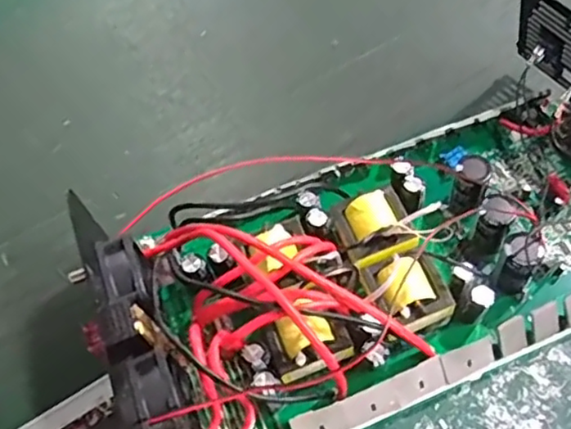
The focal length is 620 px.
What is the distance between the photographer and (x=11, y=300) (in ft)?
1.493

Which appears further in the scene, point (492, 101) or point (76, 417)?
point (492, 101)

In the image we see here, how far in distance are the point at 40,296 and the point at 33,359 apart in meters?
0.043

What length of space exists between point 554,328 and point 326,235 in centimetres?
15.5

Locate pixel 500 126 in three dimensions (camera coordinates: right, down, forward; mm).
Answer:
(163, -67, 453)

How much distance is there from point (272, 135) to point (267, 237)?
0.128m

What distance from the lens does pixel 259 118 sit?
1.658 ft

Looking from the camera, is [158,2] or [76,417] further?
[158,2]

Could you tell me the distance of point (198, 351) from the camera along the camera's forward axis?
1.164ft

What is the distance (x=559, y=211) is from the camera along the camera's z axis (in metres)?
0.408

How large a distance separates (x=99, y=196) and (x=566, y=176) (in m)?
0.349

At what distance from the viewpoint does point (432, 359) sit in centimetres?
35.3

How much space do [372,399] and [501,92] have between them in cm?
27.0

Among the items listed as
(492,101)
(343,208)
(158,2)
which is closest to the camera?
(343,208)

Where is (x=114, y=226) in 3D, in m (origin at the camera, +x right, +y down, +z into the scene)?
(-0.123, 0.009, 0.478)

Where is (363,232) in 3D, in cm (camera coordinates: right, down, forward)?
(5.0, 1.2, 38.8)

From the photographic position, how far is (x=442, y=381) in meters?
0.356

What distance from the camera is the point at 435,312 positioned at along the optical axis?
35.9 centimetres

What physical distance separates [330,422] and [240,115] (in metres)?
0.262

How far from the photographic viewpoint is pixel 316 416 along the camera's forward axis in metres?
0.349

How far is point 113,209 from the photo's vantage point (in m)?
0.487

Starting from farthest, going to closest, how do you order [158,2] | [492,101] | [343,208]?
[158,2] → [492,101] → [343,208]
